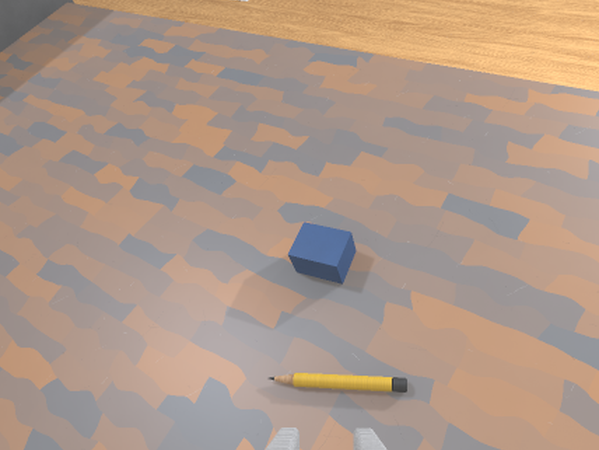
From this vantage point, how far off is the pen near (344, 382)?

approximately 32.9 cm

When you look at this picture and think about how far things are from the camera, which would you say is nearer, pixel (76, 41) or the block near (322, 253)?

the block near (322, 253)

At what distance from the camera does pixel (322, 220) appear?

approximately 43.6 cm

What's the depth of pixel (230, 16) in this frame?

approximately 255.7 cm

